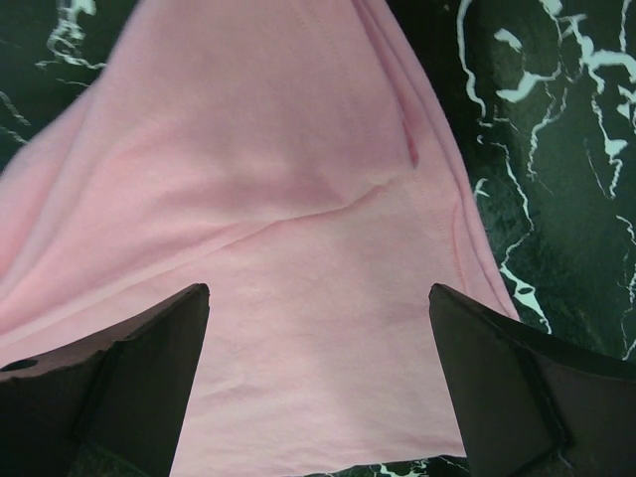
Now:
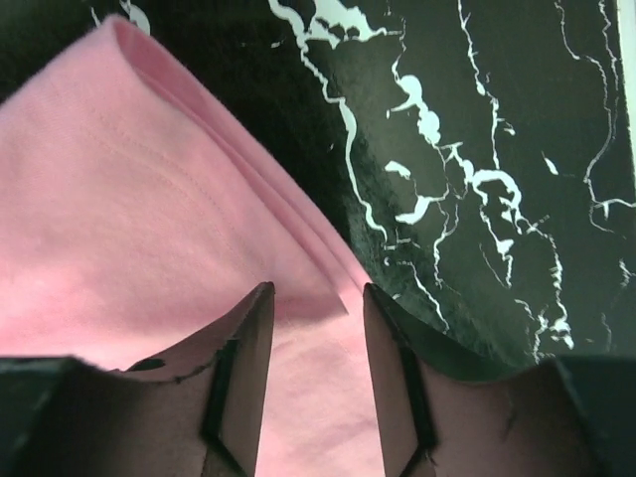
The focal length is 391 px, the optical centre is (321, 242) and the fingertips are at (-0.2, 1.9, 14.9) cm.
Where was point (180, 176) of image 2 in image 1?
[314, 16]
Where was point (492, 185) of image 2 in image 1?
[612, 70]
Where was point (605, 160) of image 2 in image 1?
out of view
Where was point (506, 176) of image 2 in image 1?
[631, 62]
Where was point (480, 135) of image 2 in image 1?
[608, 10]
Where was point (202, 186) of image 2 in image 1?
[329, 27]
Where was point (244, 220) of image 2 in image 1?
[356, 65]
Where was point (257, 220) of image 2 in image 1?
[369, 74]
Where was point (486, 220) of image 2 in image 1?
[598, 111]
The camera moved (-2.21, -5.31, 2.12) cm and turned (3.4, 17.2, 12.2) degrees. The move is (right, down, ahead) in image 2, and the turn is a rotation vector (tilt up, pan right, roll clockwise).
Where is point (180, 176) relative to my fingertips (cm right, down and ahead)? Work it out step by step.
In image 1: (314, 16)
Lens distortion: small
With the camera's turn undone = (314, 16) rotated by (-3.4, -17.2, -12.2) degrees = (147, 51)
Parallax in y = 51 - 176 = -125 px
Pixels from centre = 51 - 242 = -191 px
Depth = (focal length * move down - pixels from centre * move ahead) / parallax = (391 * (-5.31) - (-191) * 2.12) / (-125) = (-2076.21 - (-404.92)) / (-125) = -1671.29 / (-125) = 13.4 cm
Right of the camera = (x - centre x) * depth / focal length = (180 - 321) * 13.4 / 391 = -4.8 cm
Down from the camera = (y - centre y) * depth / focal length = (176 - 242) * 13.4 / 391 = -2.3 cm
From the fingertips = (right, down, depth) - fingertips = (-4.8, -2.3, 13.4) - (-0.2, 1.9, 14.9) = (-4.6, -4.2, -1.5) cm
Is that point where the fingertips would close? no
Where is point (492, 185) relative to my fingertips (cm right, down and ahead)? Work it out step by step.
In image 1: (612, 70)
Lens distortion: small
With the camera's turn undone = (612, 70) rotated by (-3.4, -17.2, -12.2) degrees = (424, 81)
Parallax in y = 81 - 185 = -104 px
Pixels from centre = 81 - 242 = -161 px
Depth = (focal length * move down - pixels from centre * move ahead) / parallax = (391 * (-5.31) - (-161) * 2.12) / (-104) = (-2076.21 - (-341.32)) / (-104) = -1734.89 / (-104) = 16.7 cm
Right of the camera = (x - centre x) * depth / focal length = (492 - 321) * 16.7 / 391 = 7.3 cm
Down from the camera = (y - centre y) * depth / focal length = (185 - 242) * 16.7 / 391 = -2.4 cm
From the fingertips = (right, down, depth) - fingertips = (7.3, -2.4, 16.7) - (-0.2, 1.9, 14.9) = (7.5, -4.3, 1.8) cm
Is that point where the fingertips would close? no
